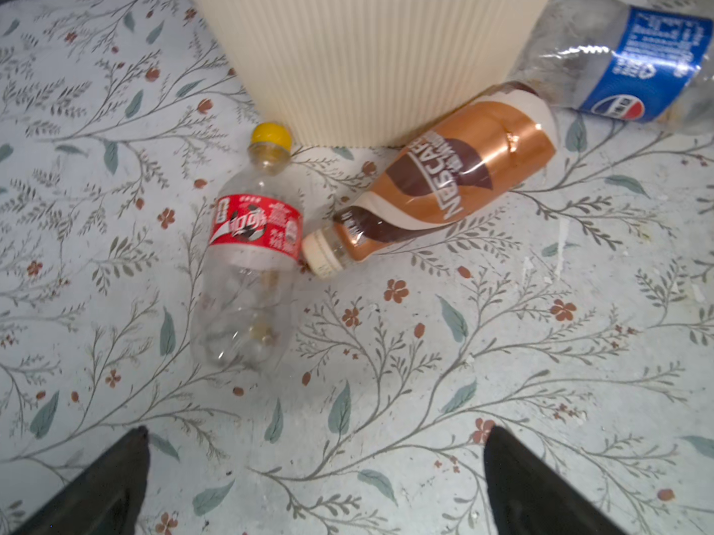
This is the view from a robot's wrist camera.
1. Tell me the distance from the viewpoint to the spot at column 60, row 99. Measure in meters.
0.306 m.
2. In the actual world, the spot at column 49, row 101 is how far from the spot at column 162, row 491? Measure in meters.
0.367 m.
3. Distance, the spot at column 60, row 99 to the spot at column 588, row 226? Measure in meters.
0.482 m.
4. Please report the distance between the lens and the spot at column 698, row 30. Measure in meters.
0.211 m.
